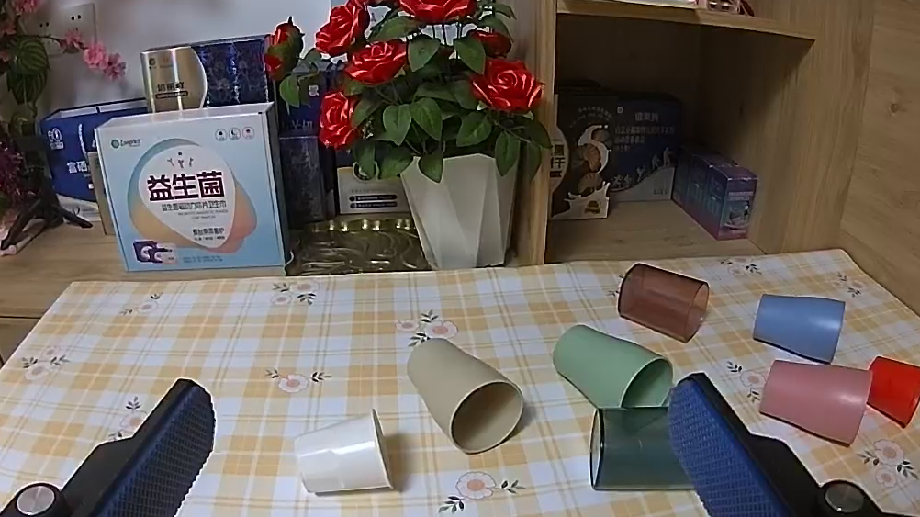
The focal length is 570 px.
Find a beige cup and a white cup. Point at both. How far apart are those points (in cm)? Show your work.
Beige cup: at (464, 397), depth ≈ 43.0 cm
White cup: at (342, 452), depth ≈ 39.2 cm
Difference in the image plane ≈ 9.8 cm
Depth difference = 43.0 − 39.2 = 3.8 cm
Distance = √(difference in the image plane² + depth difference²) = √(9.8² + 3.8²) = 10.5 cm
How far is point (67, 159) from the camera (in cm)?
92.1
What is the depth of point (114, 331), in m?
0.608
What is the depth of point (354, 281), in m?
0.737
